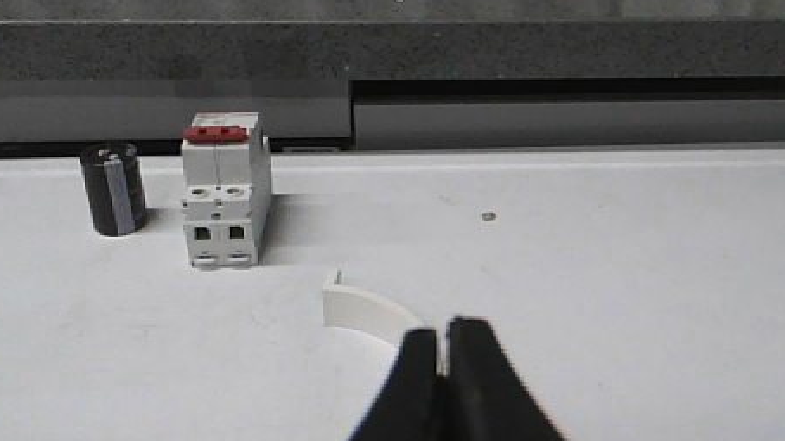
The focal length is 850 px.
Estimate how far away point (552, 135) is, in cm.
57.9
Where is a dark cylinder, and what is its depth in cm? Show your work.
Pixel: (109, 165)
Endpoints: (105, 142), (123, 234)
Size in pixels = √((123 - 105)² + (234 - 142)²) = 94 px
Physical size ≈ 5.2 cm
Depth = focal length × physical size / size in pixels = 850 × 5.2 / 94 = 47.0 cm
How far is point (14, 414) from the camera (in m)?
0.36
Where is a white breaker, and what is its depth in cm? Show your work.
Pixel: (225, 147)
Endpoints: (226, 113), (226, 265)
Size in pixels = 265 - 113 = 152 px
Physical size ≈ 8.1 cm
Depth = focal length × physical size / size in pixels = 850 × 8.1 / 152 = 45.3 cm
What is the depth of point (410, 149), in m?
0.58
